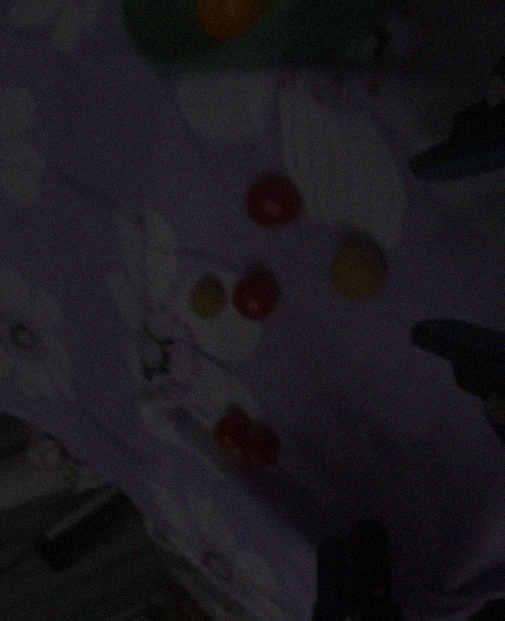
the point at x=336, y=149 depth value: 178 mm
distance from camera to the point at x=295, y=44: 140 mm
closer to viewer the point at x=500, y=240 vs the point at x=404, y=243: The point at x=500, y=240
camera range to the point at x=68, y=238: 487 mm
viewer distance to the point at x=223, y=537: 395 mm
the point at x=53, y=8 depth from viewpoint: 401 mm
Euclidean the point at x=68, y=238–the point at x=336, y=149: 420 mm
